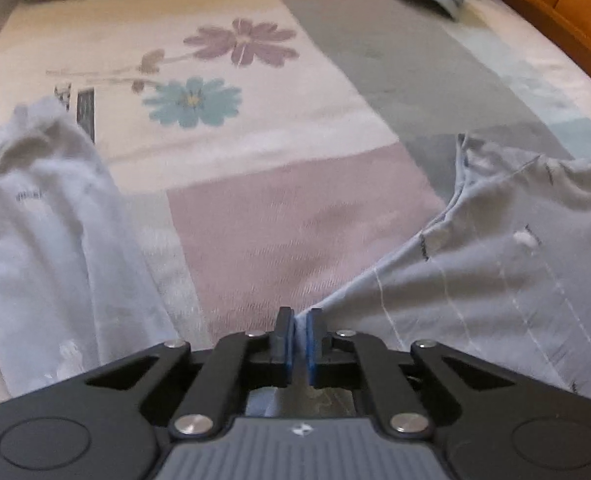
Which would the camera see as farther away: the point at (561, 208) or the point at (74, 115)? The point at (561, 208)
What's the spatial distance between the point at (199, 86) and the point at (396, 364) in centimetres? 25.3 cm
Find the depth of the point at (165, 177). In centimetres, please. 20.8 cm
Can you measure the point at (144, 101) to the point at (561, 208) in centimetres? 35.8 cm
How far into the scene is the point at (199, 86), counting from the camera in centimetres? 26.2 cm
Farther one, the point at (144, 101) or the point at (396, 364)? The point at (144, 101)
What's the distance from my viewpoint to the point at (332, 80) in centimetres? 29.6 cm
